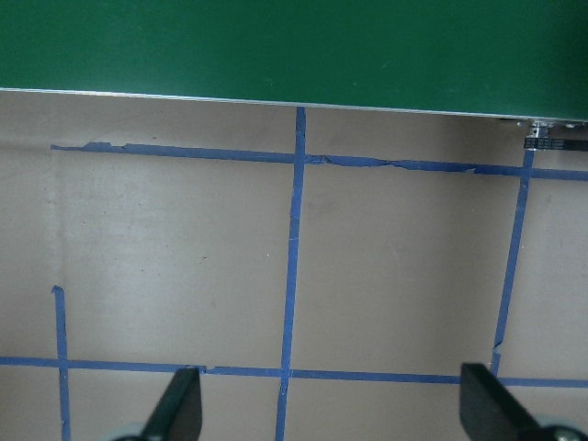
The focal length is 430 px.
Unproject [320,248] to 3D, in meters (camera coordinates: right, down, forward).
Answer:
(0.026, 0.030, 0.454)

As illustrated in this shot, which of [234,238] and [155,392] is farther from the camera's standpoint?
[155,392]

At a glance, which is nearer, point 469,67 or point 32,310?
point 469,67

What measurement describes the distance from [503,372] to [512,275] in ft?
0.382

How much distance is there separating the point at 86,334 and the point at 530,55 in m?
0.510

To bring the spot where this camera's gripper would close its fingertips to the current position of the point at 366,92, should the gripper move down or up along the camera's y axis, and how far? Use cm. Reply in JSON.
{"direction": "up", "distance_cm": 16.4}

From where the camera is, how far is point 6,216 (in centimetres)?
44.0

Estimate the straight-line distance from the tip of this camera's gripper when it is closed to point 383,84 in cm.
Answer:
26.4

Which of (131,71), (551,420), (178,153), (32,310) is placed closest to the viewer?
(131,71)

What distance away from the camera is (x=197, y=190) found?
0.439 meters

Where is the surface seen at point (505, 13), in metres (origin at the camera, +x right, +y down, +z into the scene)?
(0.172, -0.170, 0.348)

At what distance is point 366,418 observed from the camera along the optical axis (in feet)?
1.621

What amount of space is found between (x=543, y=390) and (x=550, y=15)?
15.84 inches

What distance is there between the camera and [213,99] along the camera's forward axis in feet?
1.158

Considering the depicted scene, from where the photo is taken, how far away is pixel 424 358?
0.482 m

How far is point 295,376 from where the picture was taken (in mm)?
482

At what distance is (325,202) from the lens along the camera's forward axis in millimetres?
445

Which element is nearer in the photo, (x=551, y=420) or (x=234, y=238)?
(x=234, y=238)

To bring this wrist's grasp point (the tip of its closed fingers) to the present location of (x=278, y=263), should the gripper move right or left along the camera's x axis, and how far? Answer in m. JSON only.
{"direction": "left", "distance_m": 0.030}

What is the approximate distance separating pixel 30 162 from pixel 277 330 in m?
0.308

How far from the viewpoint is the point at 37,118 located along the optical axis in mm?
422

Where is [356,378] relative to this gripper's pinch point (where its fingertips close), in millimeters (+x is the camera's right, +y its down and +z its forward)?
(57, 121, 323)

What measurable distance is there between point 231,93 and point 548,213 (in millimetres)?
351

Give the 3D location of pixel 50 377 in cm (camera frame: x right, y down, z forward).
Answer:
(-27.3, 17.5, 47.5)

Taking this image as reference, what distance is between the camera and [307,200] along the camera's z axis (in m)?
0.444

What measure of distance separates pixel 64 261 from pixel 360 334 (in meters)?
0.327

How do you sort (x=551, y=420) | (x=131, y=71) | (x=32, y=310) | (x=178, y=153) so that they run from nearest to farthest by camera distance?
(x=131, y=71) → (x=178, y=153) → (x=32, y=310) → (x=551, y=420)
